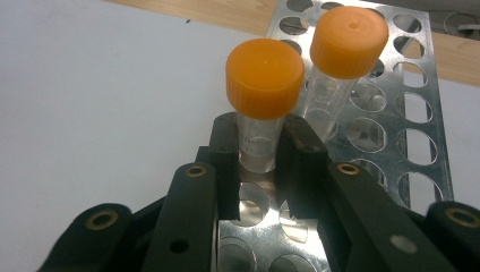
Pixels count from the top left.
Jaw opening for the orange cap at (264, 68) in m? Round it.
0.02
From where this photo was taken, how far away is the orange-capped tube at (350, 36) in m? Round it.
0.07
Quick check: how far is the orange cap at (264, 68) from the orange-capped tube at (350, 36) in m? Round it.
0.03
